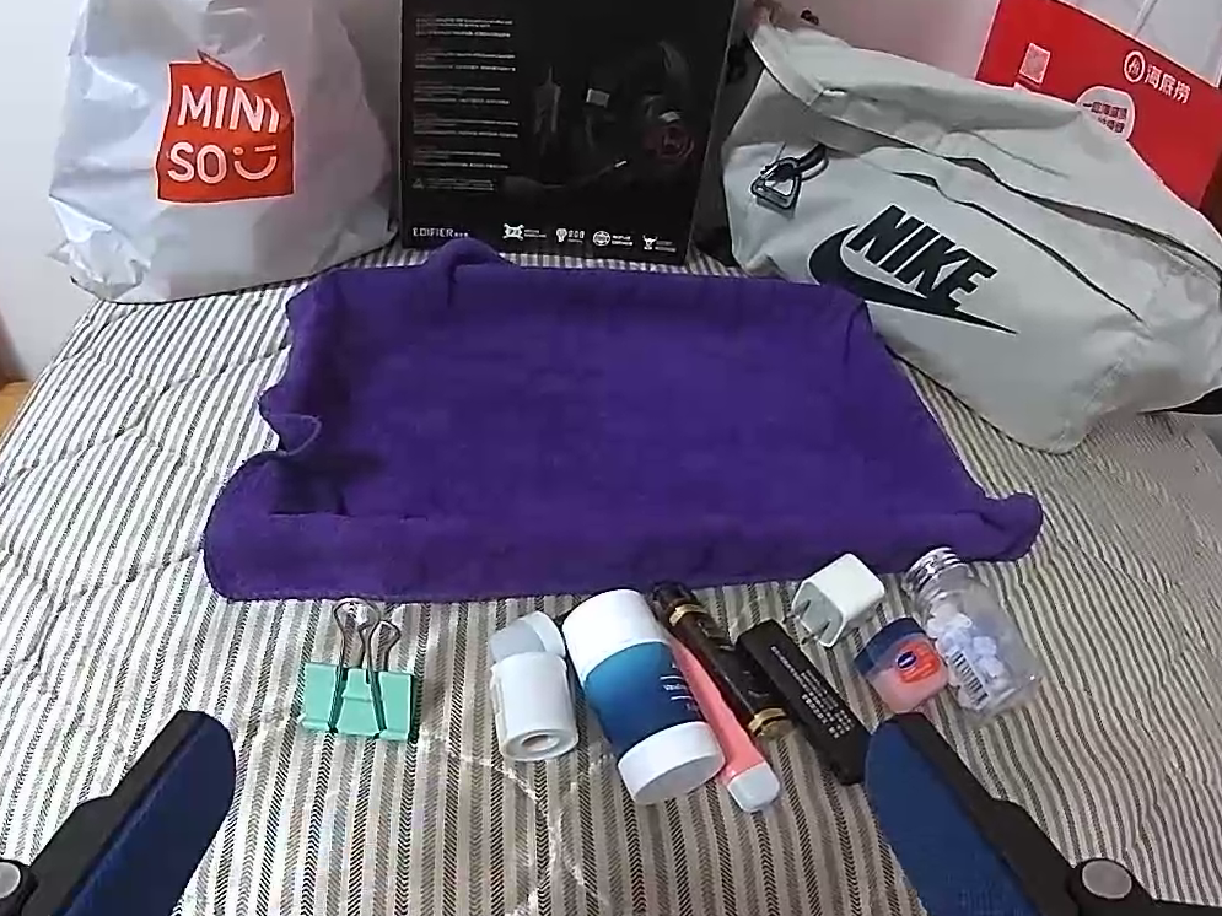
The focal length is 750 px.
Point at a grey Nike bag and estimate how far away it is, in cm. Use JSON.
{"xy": [992, 240], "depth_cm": 38.5}
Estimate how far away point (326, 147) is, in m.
0.409
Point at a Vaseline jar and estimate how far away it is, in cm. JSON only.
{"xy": [899, 666], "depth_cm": 28.5}
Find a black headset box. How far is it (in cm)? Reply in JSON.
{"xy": [564, 93], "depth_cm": 43.9}
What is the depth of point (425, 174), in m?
0.478
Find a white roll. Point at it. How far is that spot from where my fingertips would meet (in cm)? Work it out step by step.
Where the fingertips would meet: at (551, 697), depth ≈ 13.1 cm
White roll: at (533, 695), depth ≈ 26.1 cm
Forward = object depth - fingertip depth = 26.1 - 13.1 = 13.0 cm
Right of the fingertips ≈ -0.7 cm
Down from the fingertips ≈ 3.4 cm
Straight-line distance = √(forward² + right² + down²) = √(13.0² + (-0.7)² + 3.4²) = 13.5 cm
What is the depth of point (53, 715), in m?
0.254
